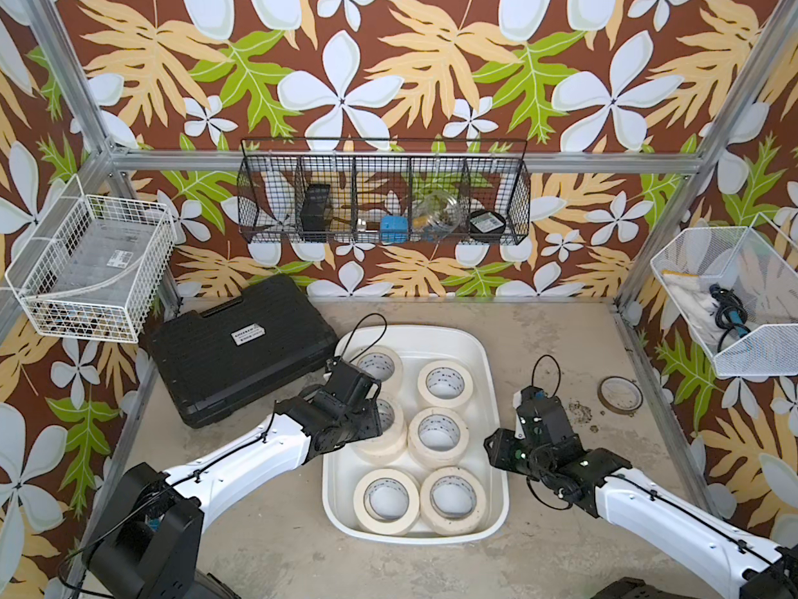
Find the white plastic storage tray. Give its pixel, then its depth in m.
(433, 471), 0.866 m
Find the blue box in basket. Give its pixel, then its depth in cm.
(394, 228), 96.9 cm
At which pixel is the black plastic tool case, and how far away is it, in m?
(230, 353), 1.051 m
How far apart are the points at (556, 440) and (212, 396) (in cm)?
66.5
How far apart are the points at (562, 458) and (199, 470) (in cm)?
47.9
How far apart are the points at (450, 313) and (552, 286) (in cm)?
28.5
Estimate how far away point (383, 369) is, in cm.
108.5
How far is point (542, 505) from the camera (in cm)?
73.3
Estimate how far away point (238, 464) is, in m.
0.514
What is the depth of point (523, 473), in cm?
75.1
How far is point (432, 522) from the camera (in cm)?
80.0
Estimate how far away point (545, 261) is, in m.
1.202
